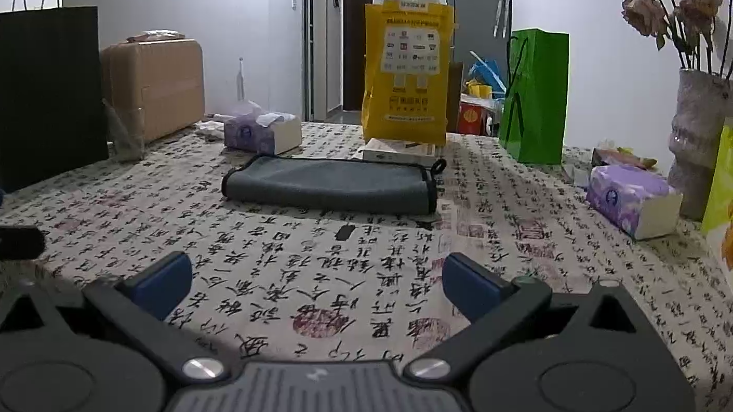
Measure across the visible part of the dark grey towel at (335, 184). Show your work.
Real size ≈ 29.3 cm
Edges: (224, 177), (436, 191)
Size in pixels = √((436 − 224)² + (191 − 177)²) = 212 px
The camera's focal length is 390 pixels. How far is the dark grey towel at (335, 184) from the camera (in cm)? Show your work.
Distance from the camera = focal length × real size ÷ size in pixels = 390 × 29.3 ÷ 212 = 53.9 cm
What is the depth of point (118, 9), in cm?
342.0
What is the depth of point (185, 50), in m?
0.91
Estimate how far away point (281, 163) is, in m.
0.66
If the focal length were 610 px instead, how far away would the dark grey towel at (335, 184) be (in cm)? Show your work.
Distance from the camera = focal length × real size ÷ size in pixels = 610 × 29.3 ÷ 212 = 84.3 cm
